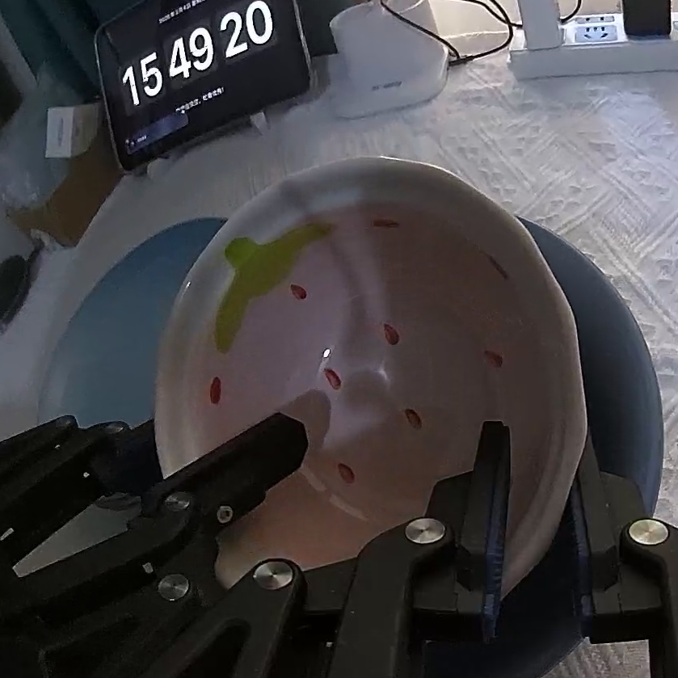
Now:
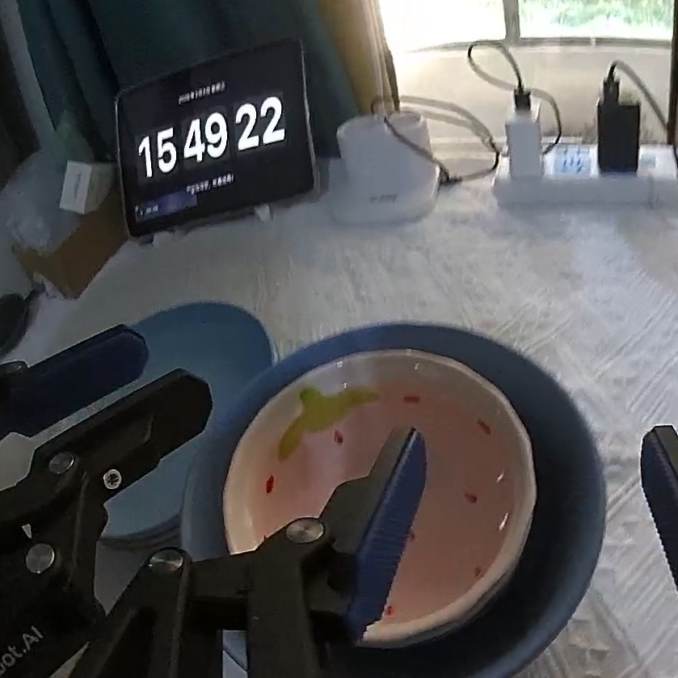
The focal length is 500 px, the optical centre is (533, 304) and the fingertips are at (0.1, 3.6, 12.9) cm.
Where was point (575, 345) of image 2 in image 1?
[612, 224]
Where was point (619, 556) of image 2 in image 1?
[674, 484]
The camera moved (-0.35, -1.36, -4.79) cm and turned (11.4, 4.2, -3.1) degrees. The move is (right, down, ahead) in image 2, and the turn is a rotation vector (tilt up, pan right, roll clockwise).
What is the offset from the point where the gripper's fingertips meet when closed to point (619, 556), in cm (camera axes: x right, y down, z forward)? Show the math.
Match in image 1: (674, 484)
Lens distortion: too large to triangulate
Depth by eye ≈ 21.2 cm
Right of the camera ≈ 4.1 cm
Down from the camera ≈ 11.9 cm
From the fingertips = (right, down, depth) - fingertips = (4.1, 11.9, 21.2) - (0.1, 3.6, 12.9) = (4.0, 8.3, 8.3) cm
Between the fingers? no
